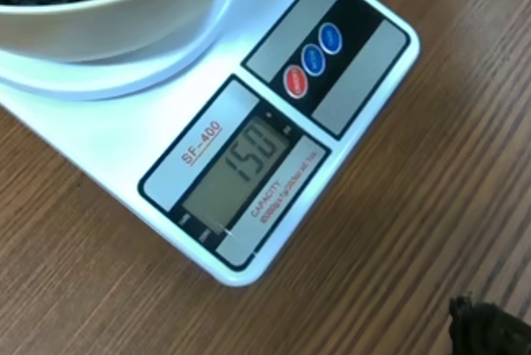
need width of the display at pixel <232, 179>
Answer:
2.0 centimeters.
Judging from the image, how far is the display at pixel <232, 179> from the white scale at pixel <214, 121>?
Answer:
2.6 centimeters.
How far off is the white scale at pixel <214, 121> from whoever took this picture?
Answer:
23.0 centimeters.
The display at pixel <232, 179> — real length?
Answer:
5.0 centimeters.
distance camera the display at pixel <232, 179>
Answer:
22.5 centimeters.
